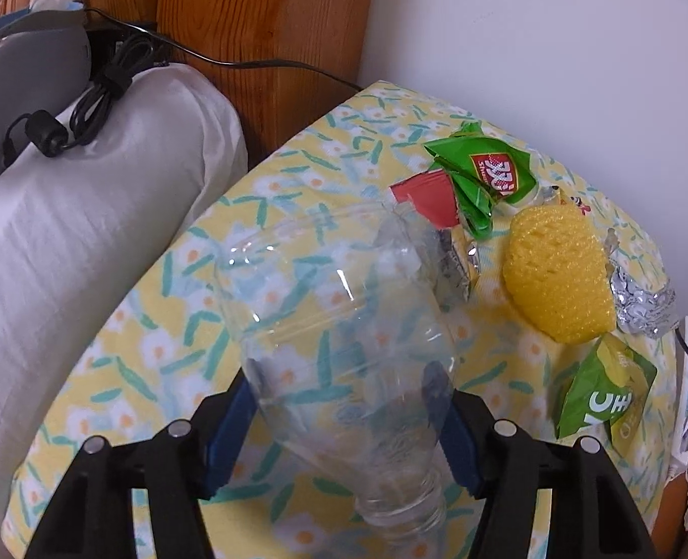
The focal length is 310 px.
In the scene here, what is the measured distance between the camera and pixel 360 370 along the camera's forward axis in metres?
0.078

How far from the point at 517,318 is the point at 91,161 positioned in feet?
0.826

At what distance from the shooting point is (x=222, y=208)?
15.8 cm

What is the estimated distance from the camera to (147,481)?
4.8 centimetres

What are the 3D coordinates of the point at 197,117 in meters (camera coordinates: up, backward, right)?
(0.109, -0.170, -0.097)

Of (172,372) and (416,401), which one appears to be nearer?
(416,401)

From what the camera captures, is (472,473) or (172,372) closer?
(472,473)

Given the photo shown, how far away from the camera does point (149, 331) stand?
11.9 centimetres

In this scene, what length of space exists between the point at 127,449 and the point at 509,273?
0.168 meters

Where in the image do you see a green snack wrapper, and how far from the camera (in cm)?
(488, 178), 14.5 cm

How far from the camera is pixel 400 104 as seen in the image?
0.242 metres

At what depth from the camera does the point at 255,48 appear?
0.165 meters

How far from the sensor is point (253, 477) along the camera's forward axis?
3.86 inches

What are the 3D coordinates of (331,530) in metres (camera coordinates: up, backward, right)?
(-0.096, -0.091, -0.005)

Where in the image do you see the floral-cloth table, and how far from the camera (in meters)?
(154,370), 0.112 meters

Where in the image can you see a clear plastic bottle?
(346, 348)

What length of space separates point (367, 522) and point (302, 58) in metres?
0.286

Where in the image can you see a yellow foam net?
(559, 273)

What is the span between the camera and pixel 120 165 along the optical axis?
0.133m

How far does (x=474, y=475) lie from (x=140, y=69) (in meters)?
0.253

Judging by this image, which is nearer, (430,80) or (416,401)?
(416,401)
